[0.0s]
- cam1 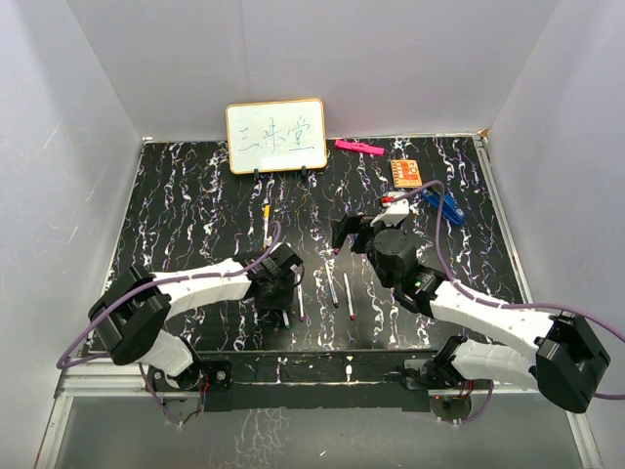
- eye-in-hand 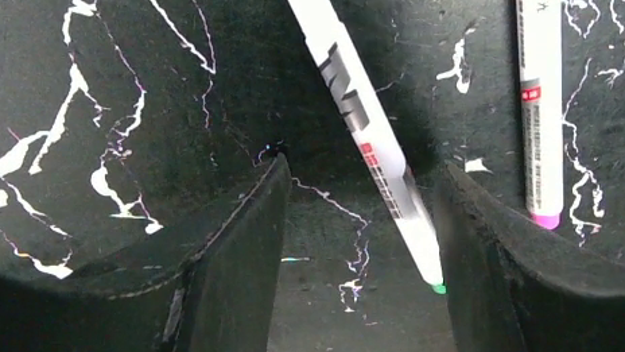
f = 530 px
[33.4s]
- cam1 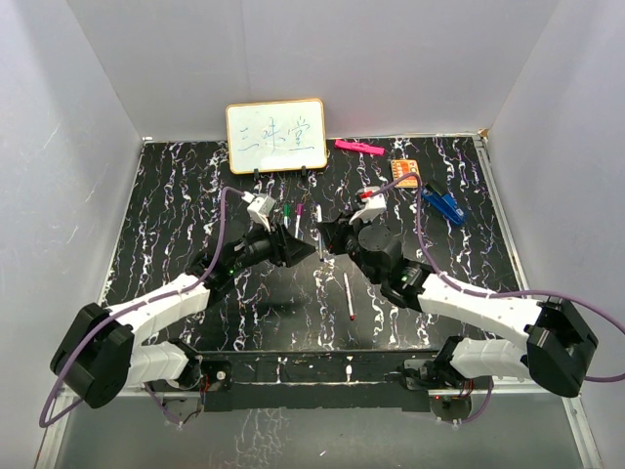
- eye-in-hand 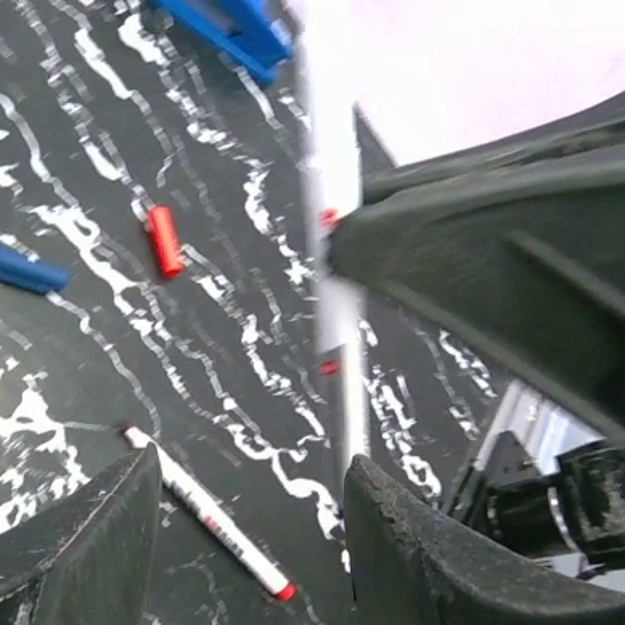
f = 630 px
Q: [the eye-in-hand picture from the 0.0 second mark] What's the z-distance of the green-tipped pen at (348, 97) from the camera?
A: about 13.0 cm
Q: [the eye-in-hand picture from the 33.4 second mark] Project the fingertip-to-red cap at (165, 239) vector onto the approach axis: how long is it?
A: about 23.4 cm
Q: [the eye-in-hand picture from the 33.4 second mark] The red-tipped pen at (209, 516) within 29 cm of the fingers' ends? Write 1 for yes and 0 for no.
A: 1
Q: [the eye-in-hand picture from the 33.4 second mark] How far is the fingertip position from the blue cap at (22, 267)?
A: about 21.4 cm
